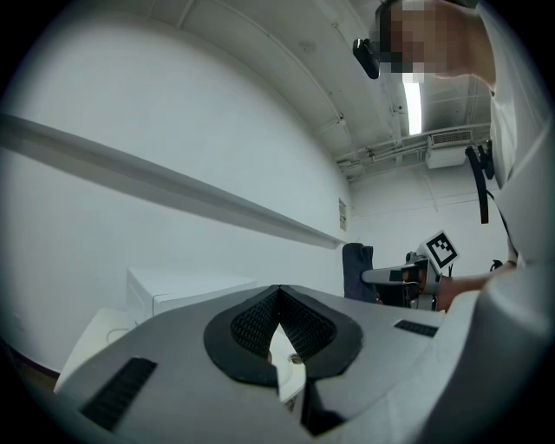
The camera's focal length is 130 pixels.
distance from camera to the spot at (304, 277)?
about 149.2 cm
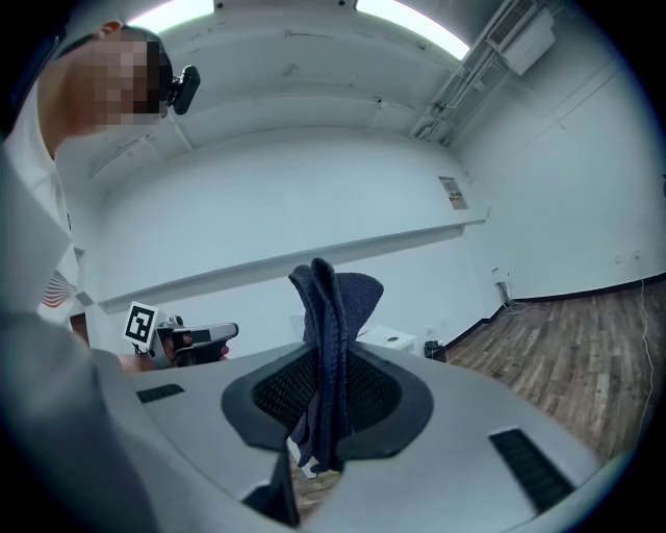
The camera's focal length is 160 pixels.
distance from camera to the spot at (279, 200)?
about 135.8 cm
